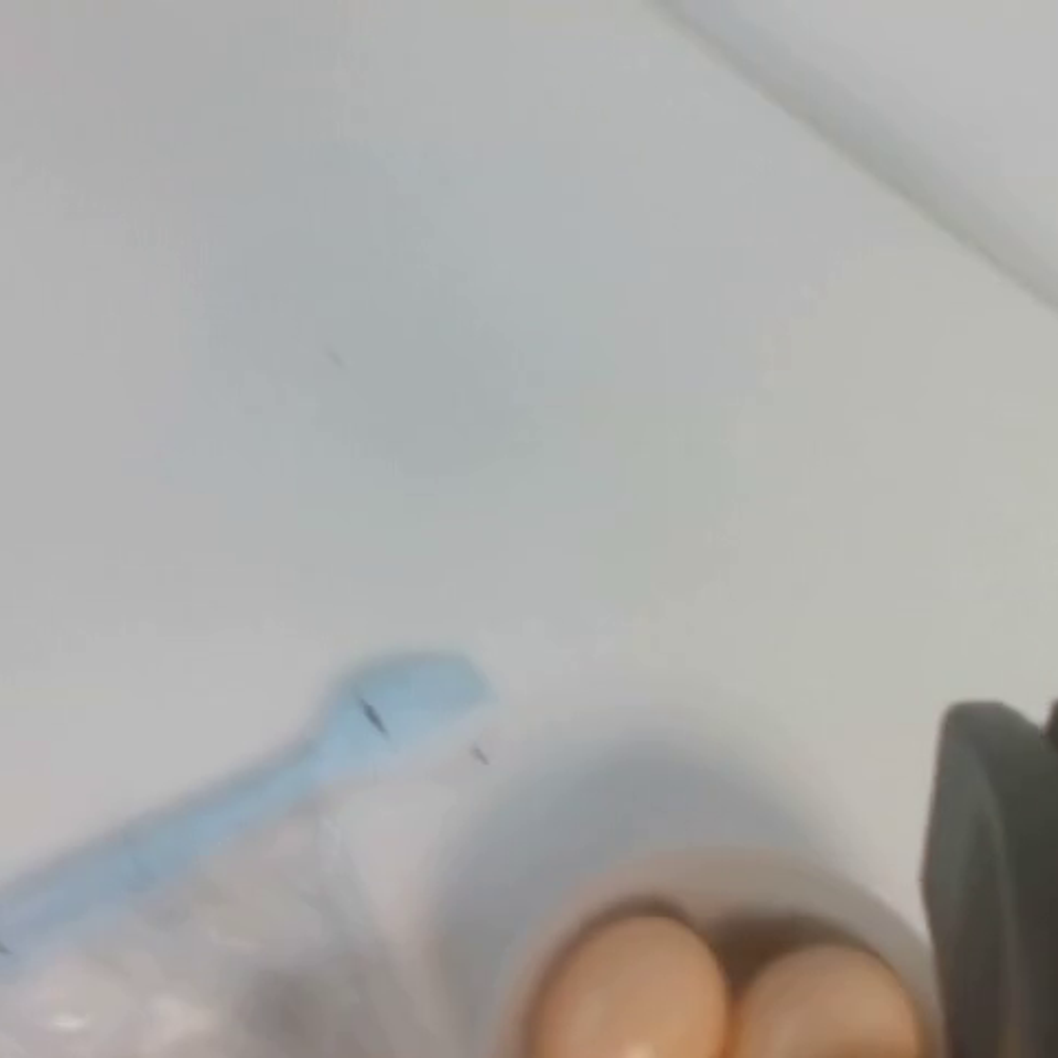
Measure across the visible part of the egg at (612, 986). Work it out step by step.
Real span ≈ 4.3 cm
Endpoints: (545, 986), (724, 986)
Span in the image = 724 − 545 = 179 px
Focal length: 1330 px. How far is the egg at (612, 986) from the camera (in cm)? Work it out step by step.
Distance = focal length × real span / span in the image = 1330 × 4.3 / 179 = 31.9 cm
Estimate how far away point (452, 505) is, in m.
0.437
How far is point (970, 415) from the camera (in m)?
0.465
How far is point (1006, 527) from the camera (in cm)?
44.0
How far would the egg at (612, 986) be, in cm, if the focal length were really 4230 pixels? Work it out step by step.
Distance = focal length × real span / span in the image = 4230 × 4.3 / 179 = 101.6 cm
